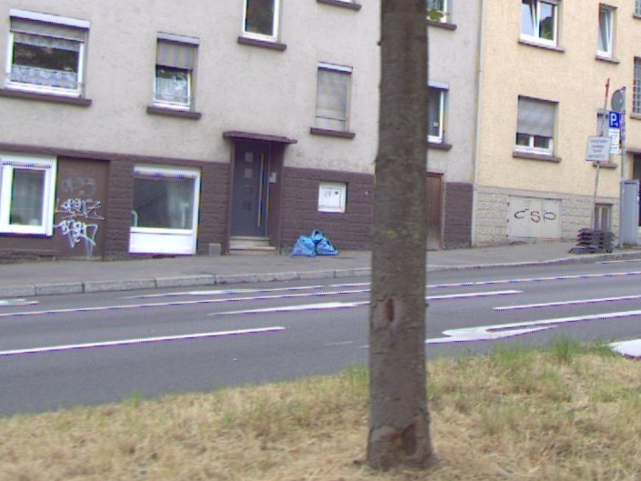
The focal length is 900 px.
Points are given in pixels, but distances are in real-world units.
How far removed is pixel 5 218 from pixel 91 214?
5.43 ft

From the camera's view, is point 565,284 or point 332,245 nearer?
point 565,284

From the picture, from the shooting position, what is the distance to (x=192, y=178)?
1929cm

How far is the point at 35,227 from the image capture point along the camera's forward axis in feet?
57.4

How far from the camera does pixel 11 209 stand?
1763 centimetres

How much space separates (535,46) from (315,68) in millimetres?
7172

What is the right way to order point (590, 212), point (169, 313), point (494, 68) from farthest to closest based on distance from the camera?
1. point (590, 212)
2. point (494, 68)
3. point (169, 313)

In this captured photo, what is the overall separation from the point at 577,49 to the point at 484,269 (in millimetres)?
11629

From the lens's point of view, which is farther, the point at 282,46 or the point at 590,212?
the point at 590,212

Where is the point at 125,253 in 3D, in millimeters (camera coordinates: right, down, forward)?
(-3962, 235, 18335)

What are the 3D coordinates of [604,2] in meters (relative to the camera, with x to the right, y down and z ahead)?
(8.45, -6.80, 26.16)

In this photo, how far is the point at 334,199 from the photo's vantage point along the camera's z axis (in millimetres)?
21197

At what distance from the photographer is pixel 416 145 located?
3.85m

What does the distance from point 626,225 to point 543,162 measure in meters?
2.88

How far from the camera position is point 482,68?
23437mm

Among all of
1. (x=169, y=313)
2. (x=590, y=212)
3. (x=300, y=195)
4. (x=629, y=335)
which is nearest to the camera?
(x=629, y=335)

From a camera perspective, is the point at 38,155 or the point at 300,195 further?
the point at 300,195

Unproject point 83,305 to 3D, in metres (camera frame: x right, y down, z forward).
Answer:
(-2.88, 0.74, 10.96)

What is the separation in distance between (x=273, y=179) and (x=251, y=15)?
465cm

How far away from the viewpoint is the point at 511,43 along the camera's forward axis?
2395 cm

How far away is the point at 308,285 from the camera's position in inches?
521

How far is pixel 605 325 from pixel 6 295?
8.21 m

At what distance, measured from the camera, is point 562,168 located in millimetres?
25147
